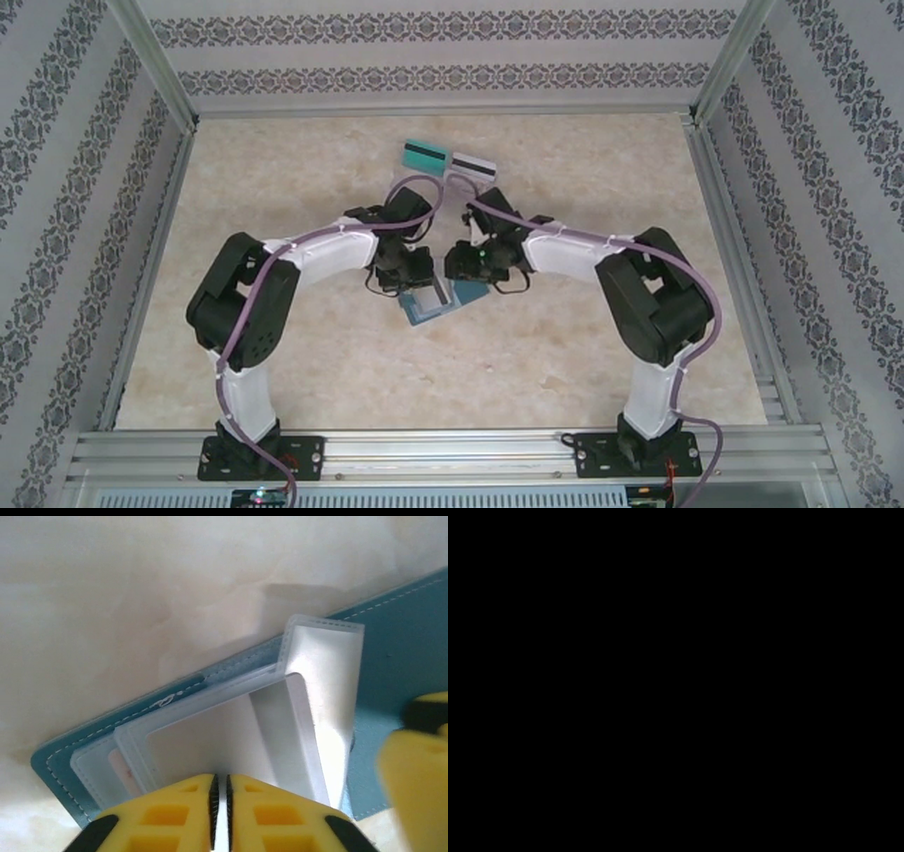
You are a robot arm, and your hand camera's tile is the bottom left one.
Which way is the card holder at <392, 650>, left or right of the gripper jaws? Should be right.
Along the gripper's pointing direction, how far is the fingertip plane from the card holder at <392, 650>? The card holder at <392, 650>: 3.0 cm.
